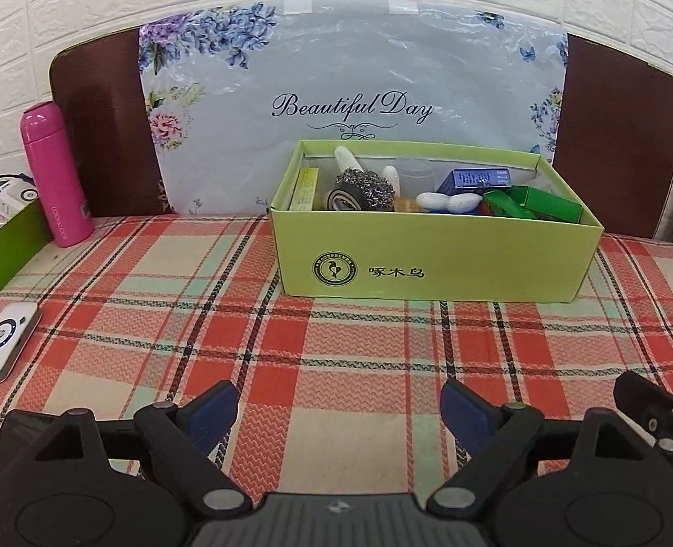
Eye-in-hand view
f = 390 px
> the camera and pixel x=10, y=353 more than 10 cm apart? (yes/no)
yes
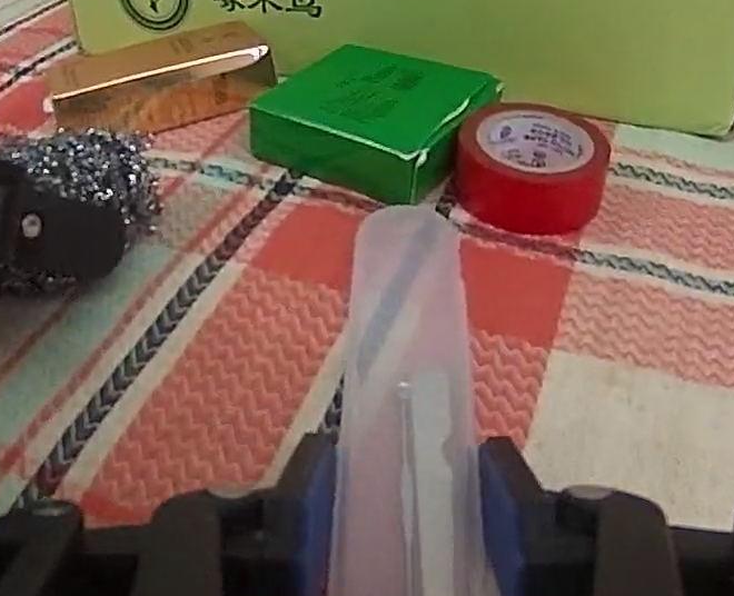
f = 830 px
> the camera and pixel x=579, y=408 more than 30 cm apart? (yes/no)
no
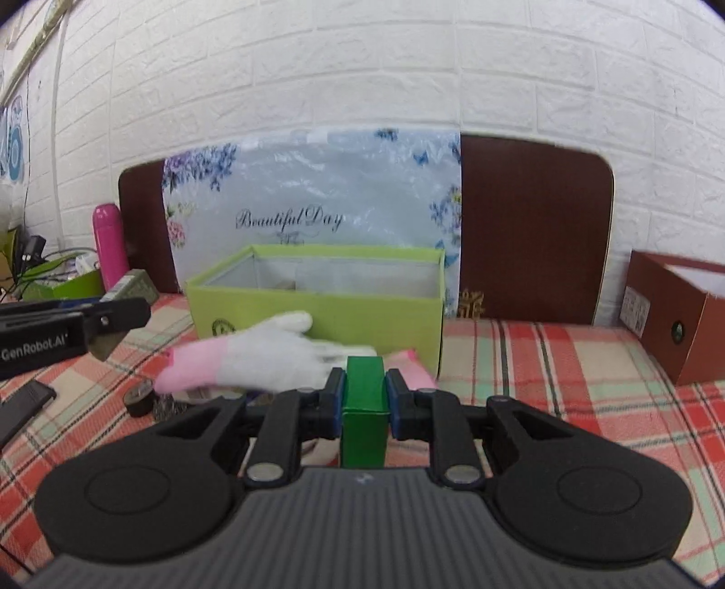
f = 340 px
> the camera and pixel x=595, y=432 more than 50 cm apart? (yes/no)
no
